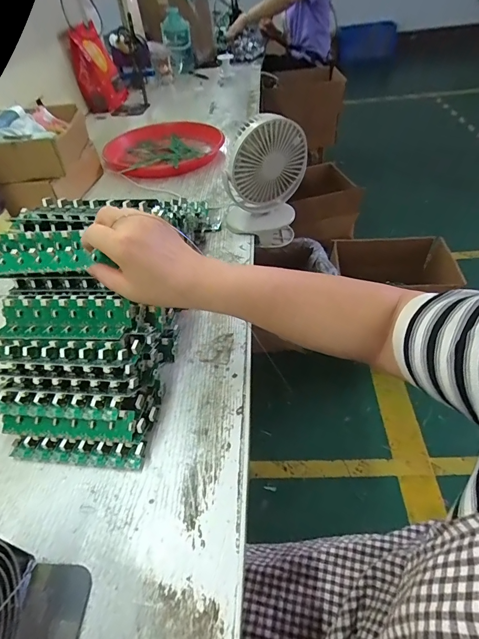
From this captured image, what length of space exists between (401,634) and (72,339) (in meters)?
0.351

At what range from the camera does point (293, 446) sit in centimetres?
116.4

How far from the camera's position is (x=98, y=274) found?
0.344 metres

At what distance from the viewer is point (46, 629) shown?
0.876ft

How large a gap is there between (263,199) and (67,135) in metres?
0.455

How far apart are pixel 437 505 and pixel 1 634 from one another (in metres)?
0.989

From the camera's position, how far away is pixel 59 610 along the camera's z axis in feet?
0.899

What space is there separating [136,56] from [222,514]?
129.9cm

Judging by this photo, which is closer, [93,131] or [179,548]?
[179,548]

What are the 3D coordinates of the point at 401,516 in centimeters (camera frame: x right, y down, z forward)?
(41.7, 50.8, 92.3)

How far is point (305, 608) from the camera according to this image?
39.5cm

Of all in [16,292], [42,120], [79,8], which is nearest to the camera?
[16,292]

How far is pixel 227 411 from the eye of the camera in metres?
0.387

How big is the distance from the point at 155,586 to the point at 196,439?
0.124 m

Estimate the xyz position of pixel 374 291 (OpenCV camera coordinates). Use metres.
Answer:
(0.138, -0.029, 0.366)

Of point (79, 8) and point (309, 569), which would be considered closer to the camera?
point (309, 569)

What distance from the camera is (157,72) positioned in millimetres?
1415

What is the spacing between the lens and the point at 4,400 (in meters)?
0.355

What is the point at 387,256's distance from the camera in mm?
1348

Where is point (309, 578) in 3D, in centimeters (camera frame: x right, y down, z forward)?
(8.1, 29.8, 41.2)

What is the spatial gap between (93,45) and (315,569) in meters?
1.493

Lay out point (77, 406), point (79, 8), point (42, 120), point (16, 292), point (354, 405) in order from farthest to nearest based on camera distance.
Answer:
point (79, 8) > point (354, 405) > point (42, 120) > point (16, 292) > point (77, 406)

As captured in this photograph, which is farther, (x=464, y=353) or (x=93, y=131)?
(x=93, y=131)
